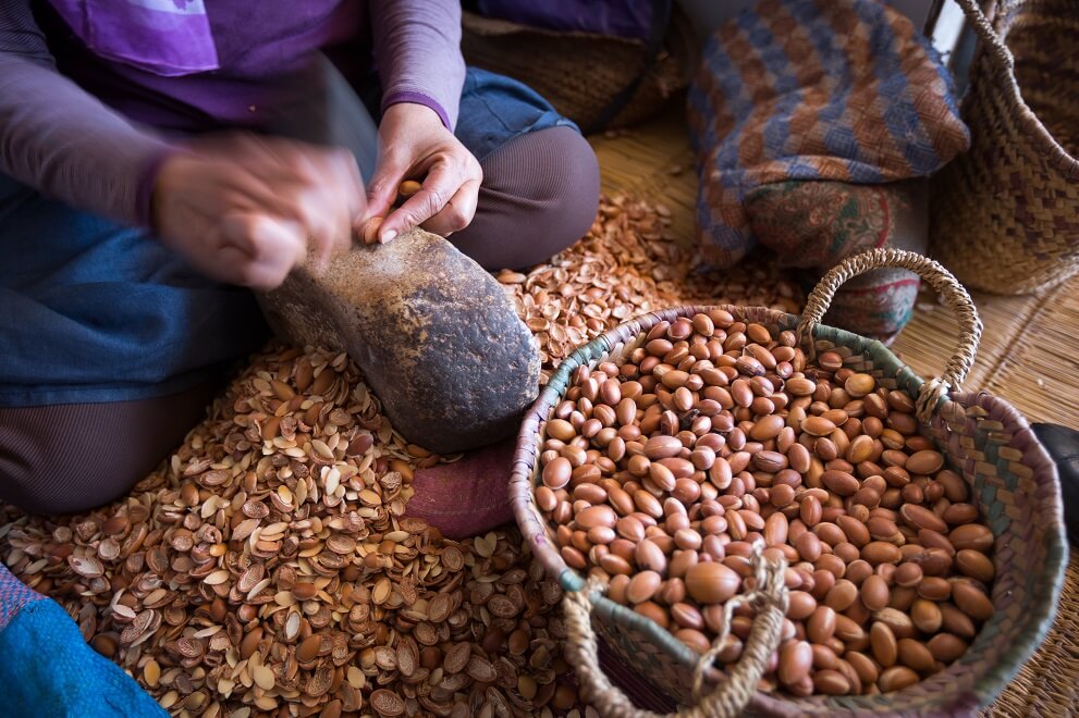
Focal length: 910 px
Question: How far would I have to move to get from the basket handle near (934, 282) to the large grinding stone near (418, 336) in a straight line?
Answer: Around 35.7 cm.

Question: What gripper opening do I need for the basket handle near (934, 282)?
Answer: Just about 11.4 cm.

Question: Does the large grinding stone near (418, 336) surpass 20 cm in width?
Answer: no

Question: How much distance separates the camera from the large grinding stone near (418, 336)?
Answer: 63.0 cm.

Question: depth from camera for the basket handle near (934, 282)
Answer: It's about 62.2 cm away.

